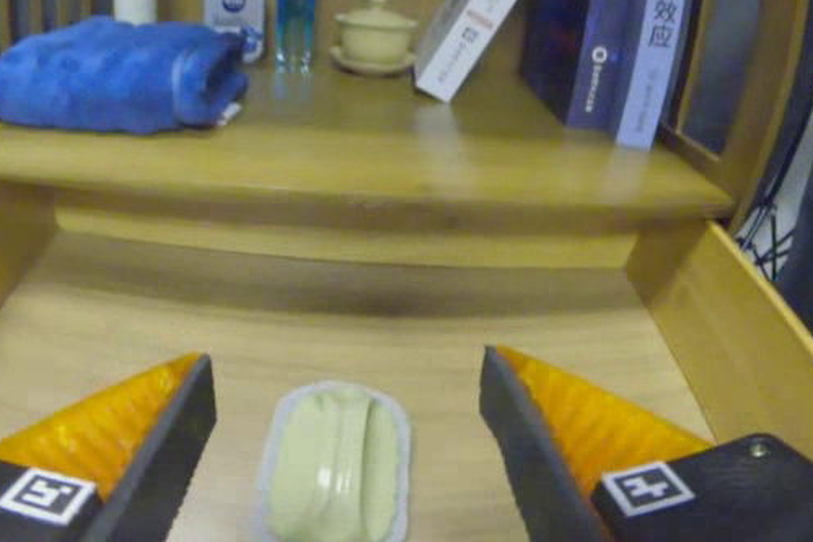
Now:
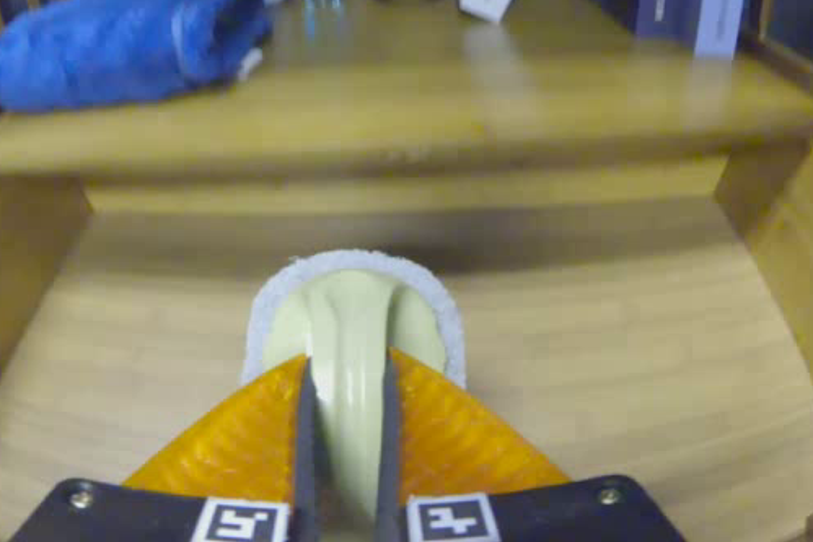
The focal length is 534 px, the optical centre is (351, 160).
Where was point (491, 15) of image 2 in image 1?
[442, 96]
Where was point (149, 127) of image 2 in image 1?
[138, 156]
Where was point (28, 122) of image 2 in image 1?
[23, 135]
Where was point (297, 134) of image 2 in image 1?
[270, 177]
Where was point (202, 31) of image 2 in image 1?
[197, 78]
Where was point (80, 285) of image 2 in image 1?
[43, 292]
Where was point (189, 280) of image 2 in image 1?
[145, 300]
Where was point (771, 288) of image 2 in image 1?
[669, 346]
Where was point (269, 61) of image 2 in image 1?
[243, 113]
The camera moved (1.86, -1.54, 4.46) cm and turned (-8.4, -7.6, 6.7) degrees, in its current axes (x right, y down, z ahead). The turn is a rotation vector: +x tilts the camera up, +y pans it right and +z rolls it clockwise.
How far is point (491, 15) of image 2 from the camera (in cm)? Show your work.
Same point in image 1: (442, 96)
Lens distortion: too large to triangulate
Depth by eye ≈ 38.2 cm
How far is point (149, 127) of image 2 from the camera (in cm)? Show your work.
Same point in image 1: (138, 156)
Lens distortion: too large to triangulate
Depth by eye ≈ 27.1 cm
